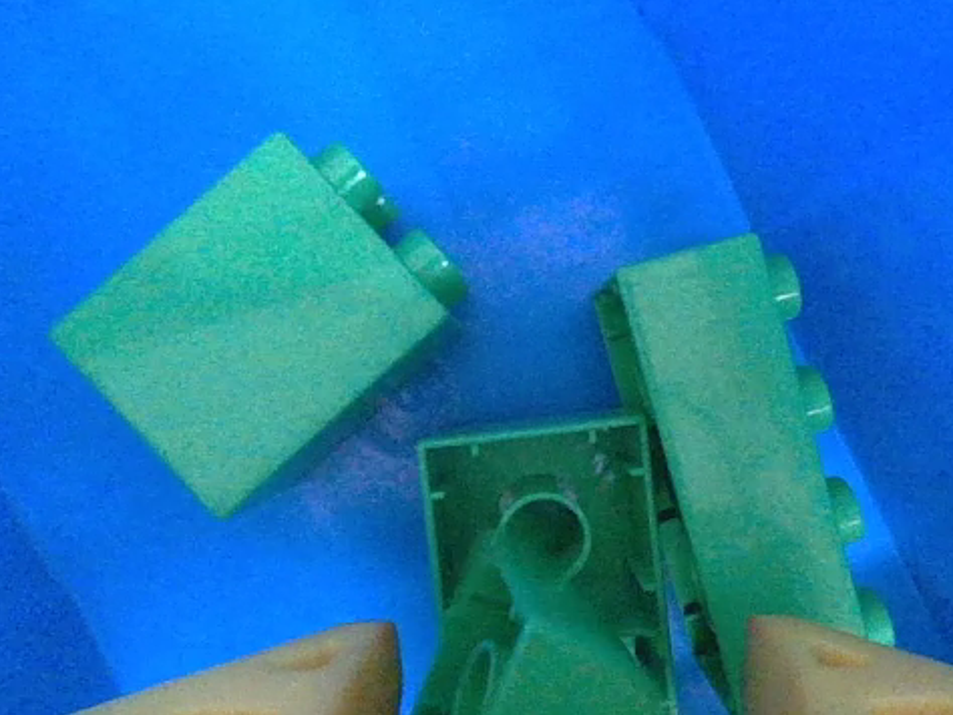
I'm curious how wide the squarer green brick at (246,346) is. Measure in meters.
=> 0.044 m
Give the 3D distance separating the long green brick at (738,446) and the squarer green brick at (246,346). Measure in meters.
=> 0.063 m
